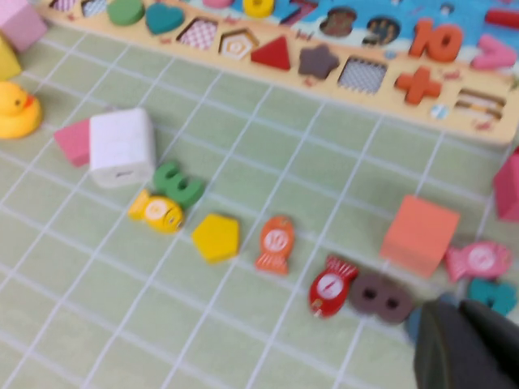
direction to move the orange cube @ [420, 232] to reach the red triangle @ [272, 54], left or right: left
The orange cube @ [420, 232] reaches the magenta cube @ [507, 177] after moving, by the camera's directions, 0.067 meters right, 0.036 meters up and 0.025 meters forward.
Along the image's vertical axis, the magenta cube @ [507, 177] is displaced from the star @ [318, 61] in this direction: down.
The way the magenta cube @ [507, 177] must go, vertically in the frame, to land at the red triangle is up.
